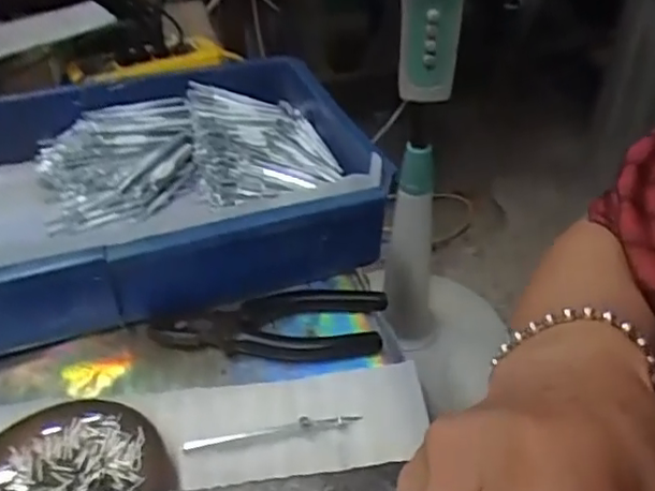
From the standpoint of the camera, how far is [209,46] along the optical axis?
36.74 inches

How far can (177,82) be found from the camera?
702mm

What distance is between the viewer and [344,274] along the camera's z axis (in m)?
0.538

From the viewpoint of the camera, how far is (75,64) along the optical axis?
823mm

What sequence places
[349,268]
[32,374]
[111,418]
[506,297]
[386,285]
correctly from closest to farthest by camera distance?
[111,418]
[32,374]
[349,268]
[386,285]
[506,297]

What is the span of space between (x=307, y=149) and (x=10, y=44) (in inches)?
18.78

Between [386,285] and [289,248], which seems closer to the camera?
[289,248]

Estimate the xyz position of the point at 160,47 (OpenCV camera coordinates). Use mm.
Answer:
(-216, -256, 874)

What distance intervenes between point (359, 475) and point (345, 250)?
0.658 feet

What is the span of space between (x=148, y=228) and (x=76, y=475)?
0.238 meters

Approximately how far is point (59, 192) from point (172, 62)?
311 mm

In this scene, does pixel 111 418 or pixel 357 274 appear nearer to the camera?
pixel 111 418

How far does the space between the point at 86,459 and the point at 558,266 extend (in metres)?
0.292

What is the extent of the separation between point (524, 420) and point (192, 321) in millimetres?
353

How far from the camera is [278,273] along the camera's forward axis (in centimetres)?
50.0

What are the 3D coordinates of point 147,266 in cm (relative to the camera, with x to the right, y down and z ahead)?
(-11.9, 1.4, 44.9)

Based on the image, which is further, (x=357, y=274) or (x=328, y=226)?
(x=357, y=274)

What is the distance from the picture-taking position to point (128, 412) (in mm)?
417

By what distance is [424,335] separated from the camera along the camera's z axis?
1108 millimetres

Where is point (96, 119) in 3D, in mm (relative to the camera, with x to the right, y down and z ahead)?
(-229, -125, 670)

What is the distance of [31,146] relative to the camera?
0.655 meters

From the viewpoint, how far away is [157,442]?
1.339ft

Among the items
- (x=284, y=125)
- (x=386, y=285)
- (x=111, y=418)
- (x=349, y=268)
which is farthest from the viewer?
(x=386, y=285)
